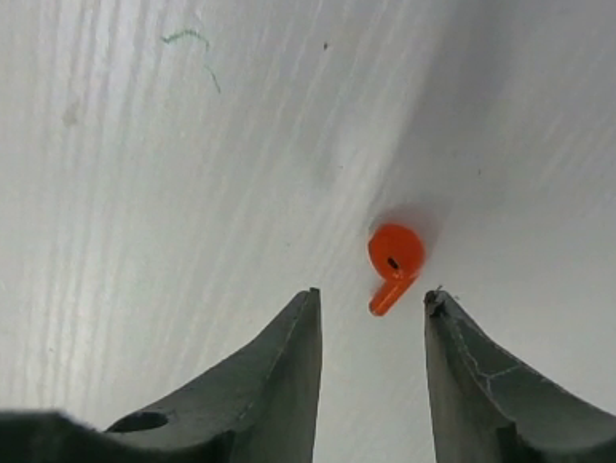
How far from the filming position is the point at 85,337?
21.3 cm

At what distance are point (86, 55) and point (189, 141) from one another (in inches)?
1.23

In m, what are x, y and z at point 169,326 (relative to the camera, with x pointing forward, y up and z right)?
(0.206, -0.031, -0.044)

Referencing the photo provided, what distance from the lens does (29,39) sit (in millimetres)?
157

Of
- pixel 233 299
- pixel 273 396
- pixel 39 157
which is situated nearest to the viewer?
pixel 273 396

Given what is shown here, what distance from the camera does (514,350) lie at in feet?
0.649

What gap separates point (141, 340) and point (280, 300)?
5.1 cm

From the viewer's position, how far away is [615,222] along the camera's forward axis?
6.56 inches

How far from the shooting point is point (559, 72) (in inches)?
5.73

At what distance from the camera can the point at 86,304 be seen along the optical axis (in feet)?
0.671

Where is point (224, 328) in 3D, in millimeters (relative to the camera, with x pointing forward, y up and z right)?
(205, -31, -26)

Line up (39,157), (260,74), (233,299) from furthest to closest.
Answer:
1. (233,299)
2. (39,157)
3. (260,74)

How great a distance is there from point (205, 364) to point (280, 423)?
140 mm

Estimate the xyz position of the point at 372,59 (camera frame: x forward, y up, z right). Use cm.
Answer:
(14.9, 4.1, 1.6)

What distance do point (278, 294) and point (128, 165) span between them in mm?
58

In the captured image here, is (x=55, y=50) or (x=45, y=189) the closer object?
(x=55, y=50)

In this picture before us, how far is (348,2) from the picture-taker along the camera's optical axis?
0.468 ft

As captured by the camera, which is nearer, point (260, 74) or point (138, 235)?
point (260, 74)

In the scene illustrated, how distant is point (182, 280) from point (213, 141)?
4.9 cm

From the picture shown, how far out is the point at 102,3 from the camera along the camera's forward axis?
0.150 meters

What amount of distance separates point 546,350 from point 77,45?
6.39 inches

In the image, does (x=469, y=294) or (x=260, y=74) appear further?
(x=469, y=294)

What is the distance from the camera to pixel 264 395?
0.087 meters
